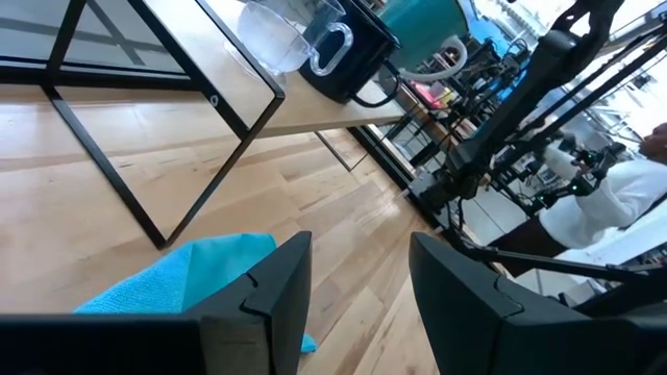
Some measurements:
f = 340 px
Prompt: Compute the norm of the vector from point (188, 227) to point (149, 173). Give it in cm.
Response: 7.0 cm

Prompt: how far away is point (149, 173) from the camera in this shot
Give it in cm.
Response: 33.9 cm

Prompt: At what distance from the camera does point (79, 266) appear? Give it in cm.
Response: 24.4 cm

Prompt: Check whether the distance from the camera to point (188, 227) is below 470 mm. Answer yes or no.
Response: yes

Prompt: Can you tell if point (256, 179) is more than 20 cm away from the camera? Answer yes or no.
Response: yes

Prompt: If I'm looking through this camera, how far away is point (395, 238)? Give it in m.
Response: 0.601 m

